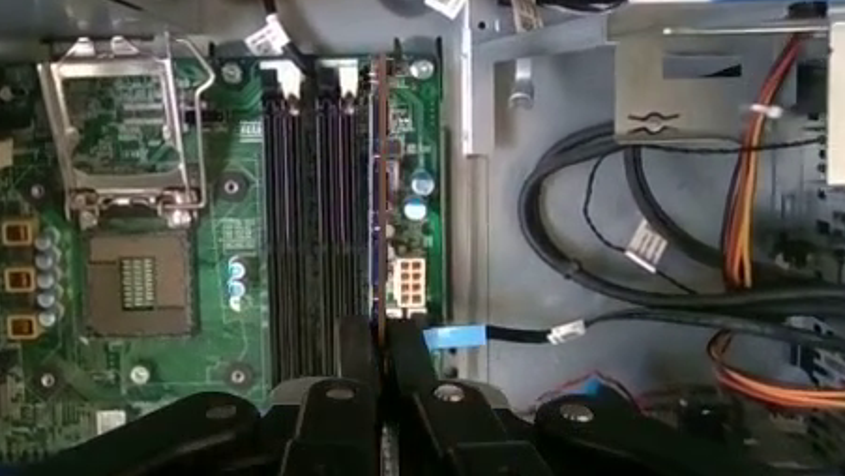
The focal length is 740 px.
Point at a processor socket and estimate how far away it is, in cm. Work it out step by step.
Position in the image: (130, 285)
Edge pixels: (87, 284), (190, 284)
Size in the image = 190 − 87 = 103 px
True size ≈ 3.9 cm
Depth = focal length × true size / size in the image = 740 × 3.9 / 103 = 28.0 cm
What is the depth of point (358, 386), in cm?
12.5
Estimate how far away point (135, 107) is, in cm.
28.2
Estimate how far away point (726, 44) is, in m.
0.238
